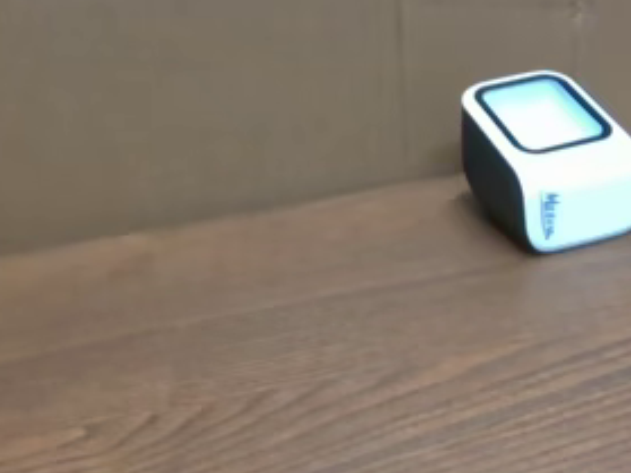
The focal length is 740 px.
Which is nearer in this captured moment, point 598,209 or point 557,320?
point 557,320

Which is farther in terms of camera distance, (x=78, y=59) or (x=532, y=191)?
(x=78, y=59)

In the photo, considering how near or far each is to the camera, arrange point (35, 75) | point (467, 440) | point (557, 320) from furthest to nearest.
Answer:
point (35, 75)
point (557, 320)
point (467, 440)

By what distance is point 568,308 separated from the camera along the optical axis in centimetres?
44.6

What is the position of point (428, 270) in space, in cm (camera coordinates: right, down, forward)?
(7.6, 2.4, 50.4)

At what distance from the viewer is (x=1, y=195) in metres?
0.600

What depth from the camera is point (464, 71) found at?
24.46 inches

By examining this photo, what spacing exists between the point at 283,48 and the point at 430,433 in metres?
0.345

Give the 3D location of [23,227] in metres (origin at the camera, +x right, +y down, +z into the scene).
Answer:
(-0.248, -0.008, 0.613)

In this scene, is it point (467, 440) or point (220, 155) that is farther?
point (220, 155)

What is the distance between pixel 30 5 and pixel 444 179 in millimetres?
357

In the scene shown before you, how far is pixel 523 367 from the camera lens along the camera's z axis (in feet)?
1.309

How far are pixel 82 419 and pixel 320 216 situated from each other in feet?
0.894

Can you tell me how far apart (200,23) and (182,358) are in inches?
10.65

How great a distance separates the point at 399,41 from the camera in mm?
602

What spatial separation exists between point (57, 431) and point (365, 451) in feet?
0.558

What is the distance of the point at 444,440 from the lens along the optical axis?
1.167 feet

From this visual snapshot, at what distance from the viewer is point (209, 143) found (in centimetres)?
61.0

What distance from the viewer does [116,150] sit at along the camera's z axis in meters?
0.600

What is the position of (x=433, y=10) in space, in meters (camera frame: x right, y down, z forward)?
(0.092, -0.177, 0.596)

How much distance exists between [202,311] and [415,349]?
0.149 meters

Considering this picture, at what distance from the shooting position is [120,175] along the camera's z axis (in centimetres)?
60.9

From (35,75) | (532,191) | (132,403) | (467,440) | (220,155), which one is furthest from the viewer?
(220,155)
